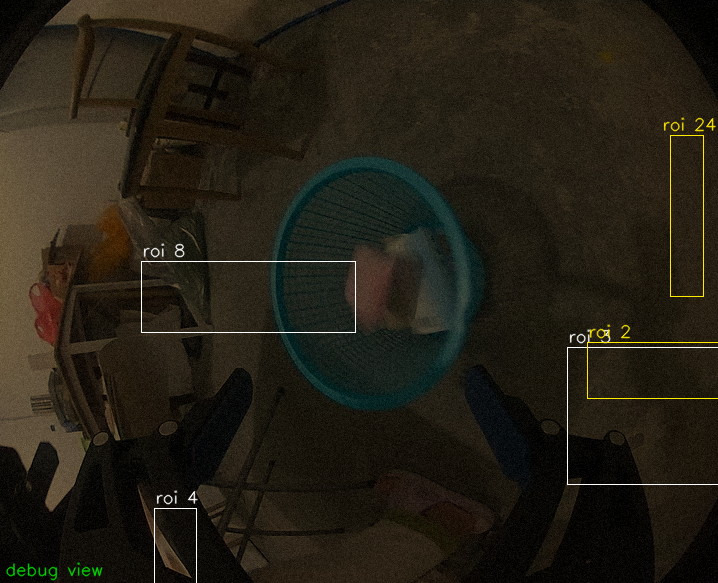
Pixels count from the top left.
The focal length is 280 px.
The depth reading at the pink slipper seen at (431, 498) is 0.420 m.
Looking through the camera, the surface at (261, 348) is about 0.808 m away.
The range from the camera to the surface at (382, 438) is 0.528 m.
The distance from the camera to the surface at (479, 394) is 0.097 m.
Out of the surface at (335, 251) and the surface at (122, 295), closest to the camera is the surface at (335, 251).
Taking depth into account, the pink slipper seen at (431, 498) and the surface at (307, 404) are 0.395 m apart.
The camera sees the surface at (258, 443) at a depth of 0.594 m.
